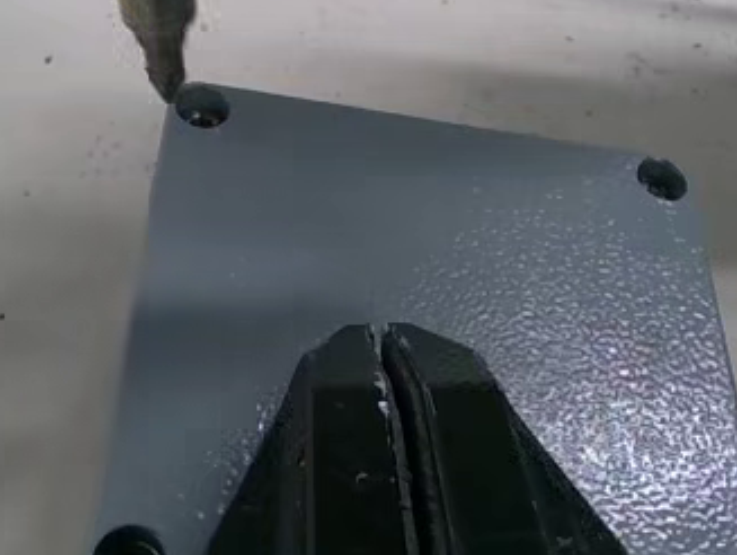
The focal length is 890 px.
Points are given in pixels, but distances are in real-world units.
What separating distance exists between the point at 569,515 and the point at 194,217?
59 mm

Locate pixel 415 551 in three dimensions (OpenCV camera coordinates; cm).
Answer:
(0.3, 2.0, 6.6)

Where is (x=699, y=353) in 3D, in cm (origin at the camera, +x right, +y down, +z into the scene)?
(4.2, 1.0, 11.6)

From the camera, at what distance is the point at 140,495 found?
0.293 feet

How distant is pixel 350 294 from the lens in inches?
4.28

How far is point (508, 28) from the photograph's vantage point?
22.7 cm

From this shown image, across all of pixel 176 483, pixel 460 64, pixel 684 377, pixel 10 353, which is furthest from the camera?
pixel 460 64

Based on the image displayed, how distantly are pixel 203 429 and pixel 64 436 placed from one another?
0.059 metres

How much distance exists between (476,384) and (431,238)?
1.24 inches

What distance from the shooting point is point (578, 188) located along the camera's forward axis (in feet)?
0.412

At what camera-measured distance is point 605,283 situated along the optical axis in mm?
118

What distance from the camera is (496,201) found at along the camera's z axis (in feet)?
0.398

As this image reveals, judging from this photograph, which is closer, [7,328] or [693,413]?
[693,413]

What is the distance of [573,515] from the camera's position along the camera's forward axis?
72 mm

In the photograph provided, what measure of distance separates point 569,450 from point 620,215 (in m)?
0.037

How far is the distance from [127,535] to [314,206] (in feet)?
0.156

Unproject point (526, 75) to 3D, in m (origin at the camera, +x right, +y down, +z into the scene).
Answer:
(0.038, -0.049, 0.219)

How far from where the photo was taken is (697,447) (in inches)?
4.25

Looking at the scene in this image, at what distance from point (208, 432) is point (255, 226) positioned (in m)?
0.028

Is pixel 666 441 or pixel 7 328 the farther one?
pixel 7 328

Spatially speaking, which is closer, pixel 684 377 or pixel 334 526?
pixel 334 526

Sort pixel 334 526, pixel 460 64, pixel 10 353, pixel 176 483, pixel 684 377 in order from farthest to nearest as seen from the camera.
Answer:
pixel 460 64, pixel 10 353, pixel 684 377, pixel 176 483, pixel 334 526

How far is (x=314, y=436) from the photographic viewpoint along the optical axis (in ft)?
0.258
